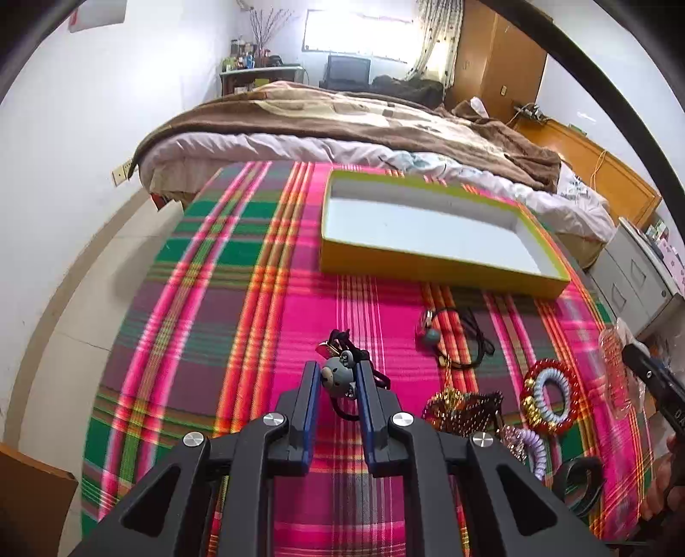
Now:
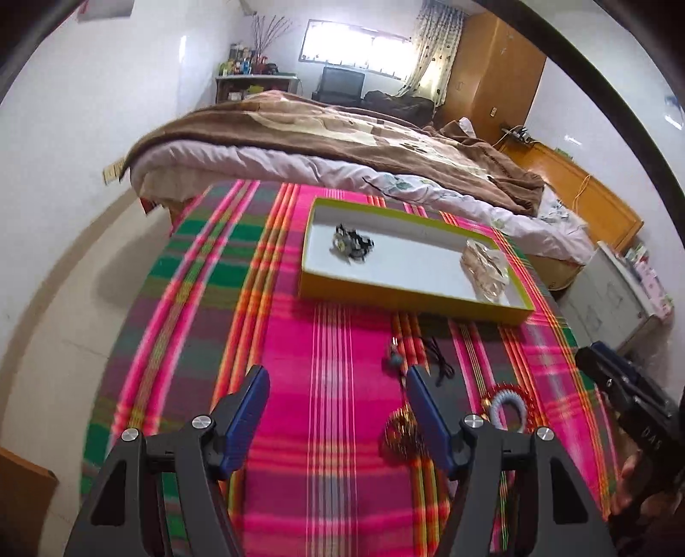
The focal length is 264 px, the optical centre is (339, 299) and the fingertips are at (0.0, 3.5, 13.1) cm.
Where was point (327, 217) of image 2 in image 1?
[346, 188]
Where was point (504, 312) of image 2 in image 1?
[541, 283]
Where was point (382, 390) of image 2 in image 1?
[418, 371]
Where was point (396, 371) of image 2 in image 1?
[431, 349]
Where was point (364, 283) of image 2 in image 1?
[392, 250]
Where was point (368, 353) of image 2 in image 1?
[400, 329]
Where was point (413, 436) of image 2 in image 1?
[456, 421]
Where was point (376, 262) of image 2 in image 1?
[402, 231]
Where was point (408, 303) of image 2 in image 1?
[439, 274]
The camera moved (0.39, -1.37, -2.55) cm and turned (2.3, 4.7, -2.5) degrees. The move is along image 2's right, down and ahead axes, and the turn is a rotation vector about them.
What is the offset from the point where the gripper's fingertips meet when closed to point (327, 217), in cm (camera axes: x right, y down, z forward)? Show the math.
In image 1: (346, 188)
Lens distortion: too large to triangulate
Depth by eye ≈ 33.5 cm
Right of the camera ≈ -1.6 cm
Down from the camera ≈ -10.9 cm
From the fingertips = (right, down, depth) - fingertips = (-1.6, -10.9, 33.5) - (0.0, 3.5, 13.1) = (-1.6, -14.4, 20.4) cm
Would the fingertips close on that exact spot? no
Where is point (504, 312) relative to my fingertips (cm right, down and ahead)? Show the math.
In image 1: (541, 283)
Lens distortion: too large to triangulate
Depth by eye ≈ 25.7 cm
Right of the camera ≈ 18.8 cm
Down from the camera ≈ 1.5 cm
From the fingertips = (right, down, depth) - fingertips = (18.8, 1.5, 25.7) - (0.0, 3.5, 13.1) = (18.8, -2.0, 12.6) cm
Would the fingertips close on that exact spot? no
